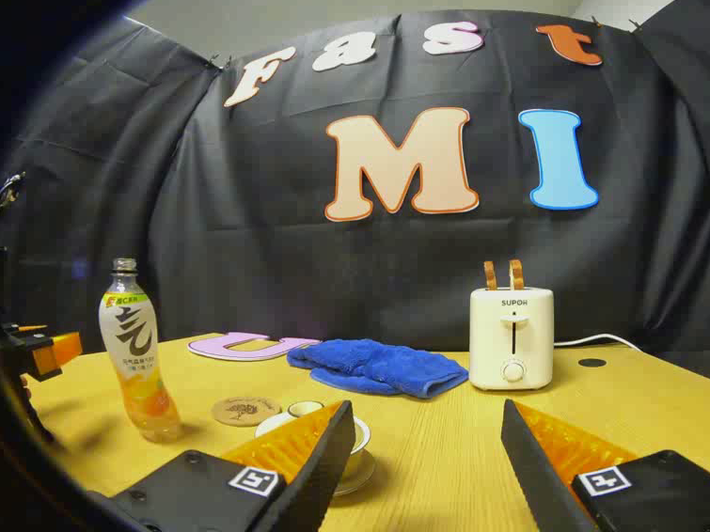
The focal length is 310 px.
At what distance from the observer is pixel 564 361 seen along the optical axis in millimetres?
461

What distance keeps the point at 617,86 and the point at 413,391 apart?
1009 mm

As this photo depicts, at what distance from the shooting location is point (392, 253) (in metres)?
0.72

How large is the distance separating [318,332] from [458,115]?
0.76m

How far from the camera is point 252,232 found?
0.92 m

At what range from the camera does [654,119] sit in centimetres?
39.7

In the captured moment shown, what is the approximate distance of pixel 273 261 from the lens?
0.88 meters

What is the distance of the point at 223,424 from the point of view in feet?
1.02

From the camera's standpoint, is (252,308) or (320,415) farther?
(252,308)

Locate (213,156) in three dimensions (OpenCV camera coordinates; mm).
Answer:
(-565, -462, 1000)

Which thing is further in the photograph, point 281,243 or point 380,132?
point 281,243

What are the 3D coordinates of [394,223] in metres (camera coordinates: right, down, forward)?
(0.093, -0.117, 0.714)

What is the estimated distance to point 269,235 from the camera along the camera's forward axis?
88.5 cm

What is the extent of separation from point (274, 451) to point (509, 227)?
0.66 m

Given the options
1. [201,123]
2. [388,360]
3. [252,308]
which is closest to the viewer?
[388,360]

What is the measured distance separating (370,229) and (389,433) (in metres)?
0.55

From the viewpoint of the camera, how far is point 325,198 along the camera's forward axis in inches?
31.37

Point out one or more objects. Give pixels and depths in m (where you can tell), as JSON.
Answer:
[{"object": "round coaster", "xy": [246, 411], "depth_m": 0.346}, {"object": "towel", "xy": [376, 367], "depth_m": 0.479}, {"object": "wooden table", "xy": [441, 505]}, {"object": "teacup", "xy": [360, 444]}, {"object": "bottle", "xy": [137, 359]}]
